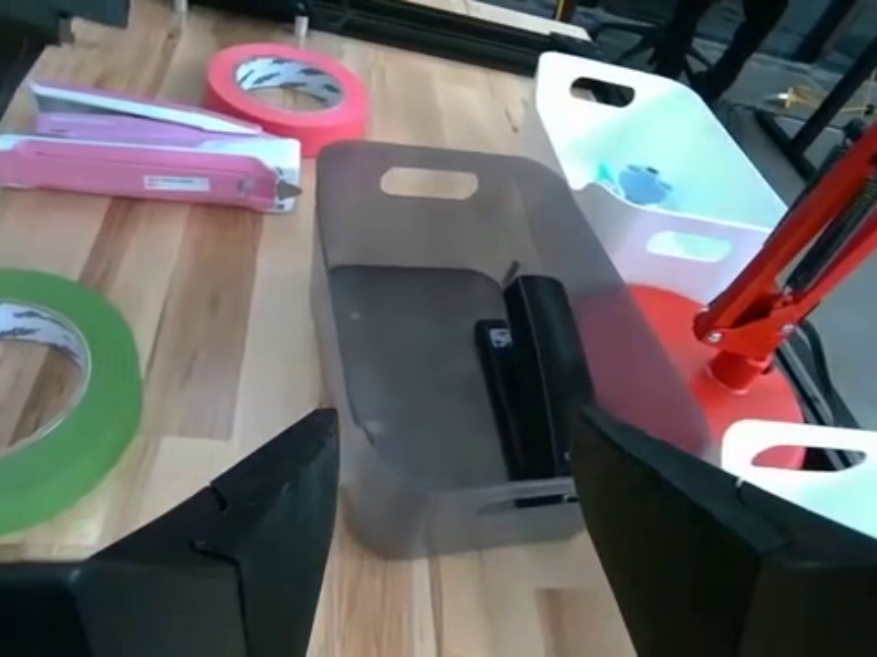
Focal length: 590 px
(1) How far left or right, up or down, and forward or back must the fingertips move to reach the pink stapler at pixel <159, 165>?
Solution: 15.5 cm left, 2.5 cm up and 25.5 cm forward.
(2) How far apart are the fingertips and the grey bin at pixel <433, 238>?
Solution: Roughly 26.2 cm.
(3) Lateral offset direction of the black stapler at pixel <534, 393> relative to the TCP: left or right?
Solution: Right.
